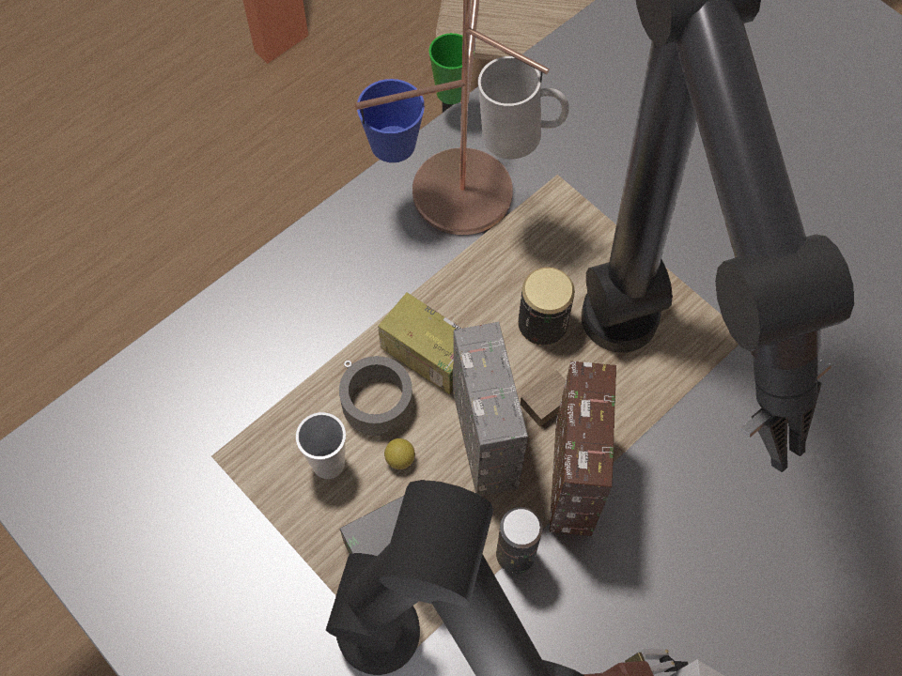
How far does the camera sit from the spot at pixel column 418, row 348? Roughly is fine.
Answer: 5 feet
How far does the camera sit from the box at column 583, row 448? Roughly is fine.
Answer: 4 feet
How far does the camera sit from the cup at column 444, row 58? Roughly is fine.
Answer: 6 feet
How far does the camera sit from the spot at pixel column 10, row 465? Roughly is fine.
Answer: 5 feet
